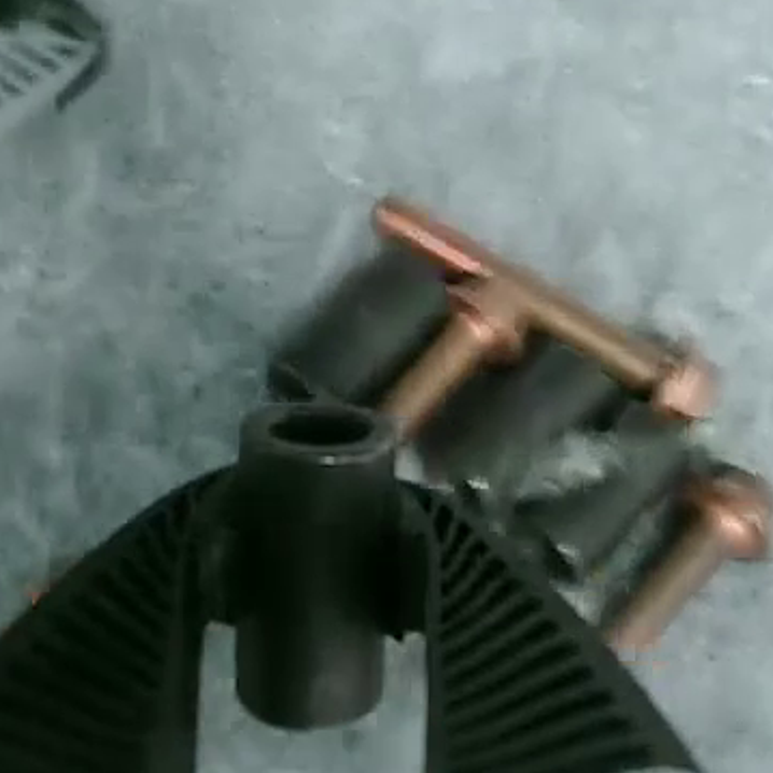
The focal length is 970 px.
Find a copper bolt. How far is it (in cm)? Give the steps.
Pixel: (675, 380)
Edge pixels: (373, 221), (712, 400)
Span in pixels = sqrt((712 - 373)**2 + (400 - 221)**2) = 383 px
Physical span ~ 7.6 cm
Depth = focal length * physical span / span in pixels = 970 * 7.6 / 383 = 19.2 cm
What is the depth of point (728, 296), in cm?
21.5
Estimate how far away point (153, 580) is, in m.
0.099
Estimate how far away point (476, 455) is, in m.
0.170
